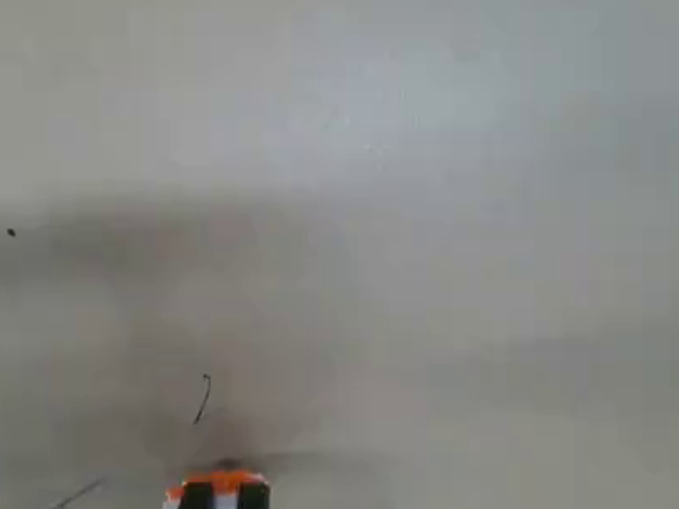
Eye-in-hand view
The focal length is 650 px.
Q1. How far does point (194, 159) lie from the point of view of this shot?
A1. 24.0 cm.

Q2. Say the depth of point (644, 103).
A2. 26.1 cm.

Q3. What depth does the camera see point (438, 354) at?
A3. 26.2 cm.

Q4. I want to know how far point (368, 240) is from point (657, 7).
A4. 13.6 cm.

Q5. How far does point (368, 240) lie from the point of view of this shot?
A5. 25.3 cm.

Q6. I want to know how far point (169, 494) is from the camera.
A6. 24.2 cm.

